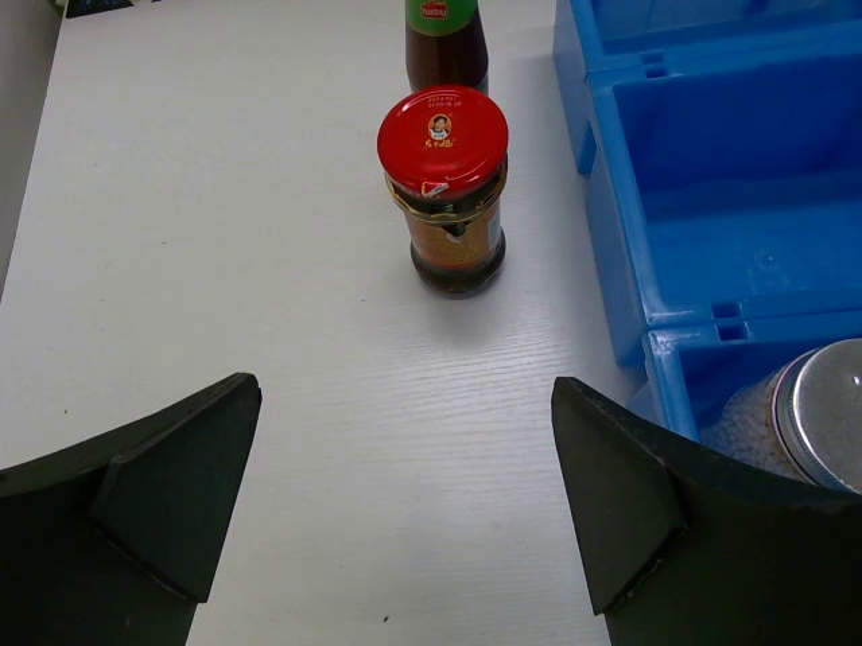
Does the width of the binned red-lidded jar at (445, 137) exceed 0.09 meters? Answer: no
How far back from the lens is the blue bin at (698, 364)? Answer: 25.0 centimeters
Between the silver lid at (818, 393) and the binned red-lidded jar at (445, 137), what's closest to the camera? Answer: the silver lid
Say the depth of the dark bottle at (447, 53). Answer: 30.5 centimeters
